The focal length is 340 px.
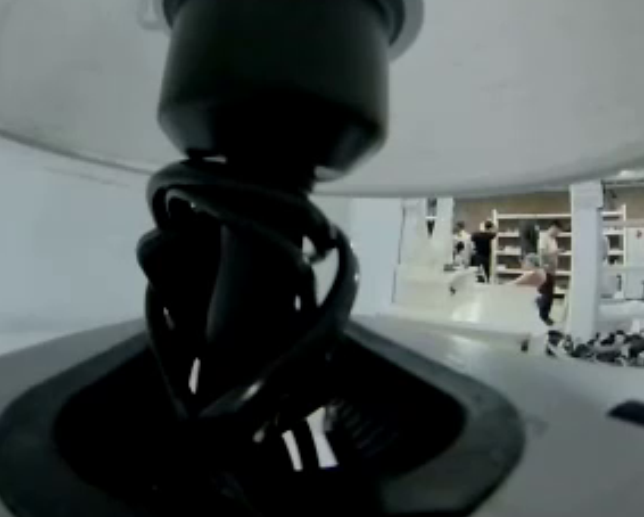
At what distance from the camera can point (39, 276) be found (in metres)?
0.34

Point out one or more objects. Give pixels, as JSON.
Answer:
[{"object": "cord-wrapped stem", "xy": [235, 297]}]

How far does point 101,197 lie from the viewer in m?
0.39

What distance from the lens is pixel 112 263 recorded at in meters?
0.42

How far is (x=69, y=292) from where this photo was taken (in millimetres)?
374

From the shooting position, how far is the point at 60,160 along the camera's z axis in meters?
0.33

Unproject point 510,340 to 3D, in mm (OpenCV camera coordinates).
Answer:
(552, 260, 1024)

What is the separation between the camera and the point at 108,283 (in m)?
0.42

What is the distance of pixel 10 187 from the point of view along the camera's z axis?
0.951 feet

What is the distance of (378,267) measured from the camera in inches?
46.44

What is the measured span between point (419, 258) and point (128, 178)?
3.922 feet

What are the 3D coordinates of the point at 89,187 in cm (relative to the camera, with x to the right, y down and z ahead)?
(-29.5, -7.6, 37.2)
